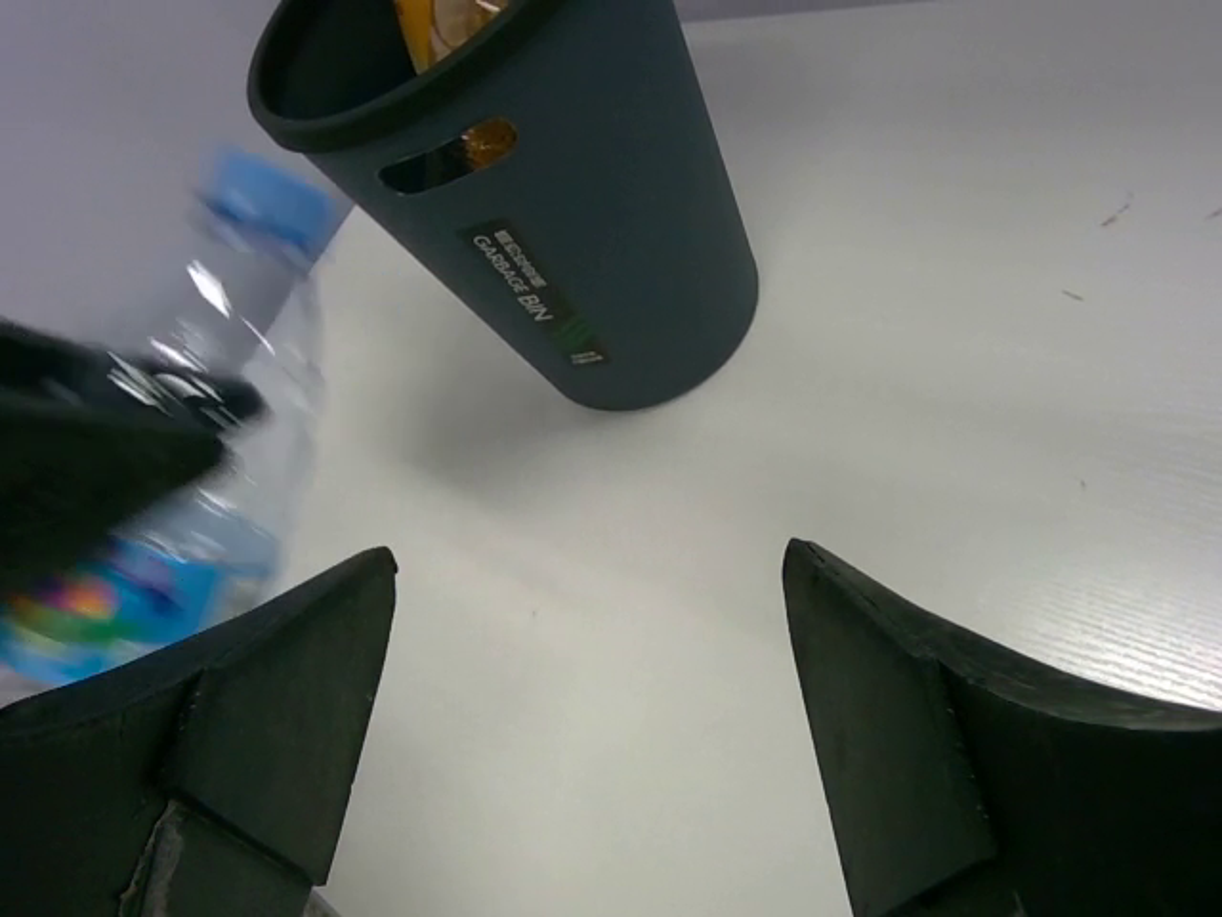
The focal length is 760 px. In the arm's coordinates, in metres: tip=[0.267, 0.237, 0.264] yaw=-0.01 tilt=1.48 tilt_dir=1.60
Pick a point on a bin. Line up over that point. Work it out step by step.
Bin: at (600, 249)
Where the gripper would land: (839, 788)
Error right in the picture ~ -0.044 m
Error up in the picture ~ 0.215 m
Picture right, in the arm's axes = (cos(yaw), sin(yaw)) = (cos(-0.01), sin(-0.01)) = (1.000, -0.010)
Picture up, in the arm's axes = (-sin(yaw), cos(yaw)) = (0.010, 1.000)
Move = error right * picture right + error up * picture up = -0.044 * (1.000, -0.010) + 0.215 * (0.010, 1.000) = (-0.042, 0.215) m
Target = tip + move = (0.267, 0.237) + (-0.042, 0.215) = (0.225, 0.452) m
Distance to move = sqrt((-0.042)**2 + 0.215**2) = 0.219 m
Lined up already (within 0.02 m)? 0.219 >= 0.02, so no
